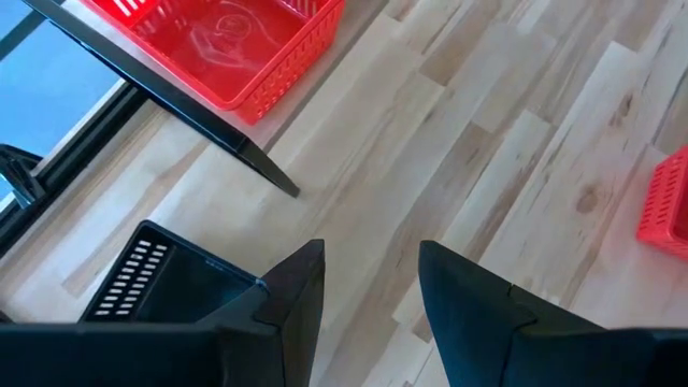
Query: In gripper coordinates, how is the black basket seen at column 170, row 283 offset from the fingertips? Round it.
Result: About 0.19 m to the left, 0.15 m down and 0.20 m forward.
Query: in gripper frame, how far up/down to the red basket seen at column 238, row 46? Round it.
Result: The up/down offset of the red basket seen at column 238, row 46 from the tool axis, in the end effector's frame, is 0.07 m up.
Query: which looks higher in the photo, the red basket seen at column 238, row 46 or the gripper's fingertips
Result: The red basket seen at column 238, row 46 is higher in the photo.
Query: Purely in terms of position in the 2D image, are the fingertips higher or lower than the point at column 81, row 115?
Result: The fingertips are lower in the 2D image.
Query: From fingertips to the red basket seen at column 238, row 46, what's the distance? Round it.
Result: The fingertips are 0.21 m from the red basket seen at column 238, row 46.
